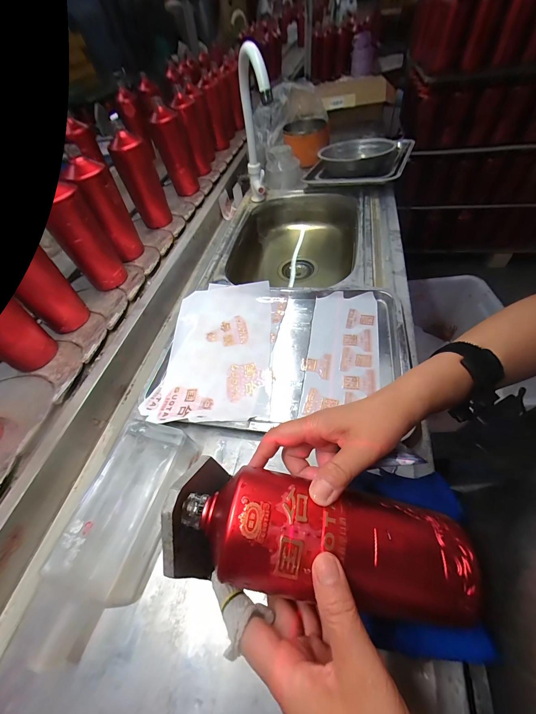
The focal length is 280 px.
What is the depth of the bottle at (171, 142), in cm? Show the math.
Opposite edges: (157, 99), (188, 197)
Actual span ≈ 27.2 cm
Span in the image = √((188 - 157)² + (197 - 99)²) = 103 px
Depth = focal length × actual span / span in the image = 280 × 27.2 / 103 = 73.9 cm
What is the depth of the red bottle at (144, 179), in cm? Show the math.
Opposite edges: (120, 130), (163, 227)
Actual span ≈ 24.7 cm
Span in the image = √((163 - 120)² + (227 - 130)²) = 106 px
Depth = focal length × actual span / span in the image = 280 × 24.7 / 106 = 65.2 cm
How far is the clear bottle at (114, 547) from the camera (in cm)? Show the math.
Opposite edges: (181, 430), (37, 671)
Actual span ≈ 31.1 cm
Span in the image = √((181 - 37)² + (671 - 430)²) = 281 px
Depth = focal length × actual span / span in the image = 280 × 31.1 / 281 = 31.0 cm
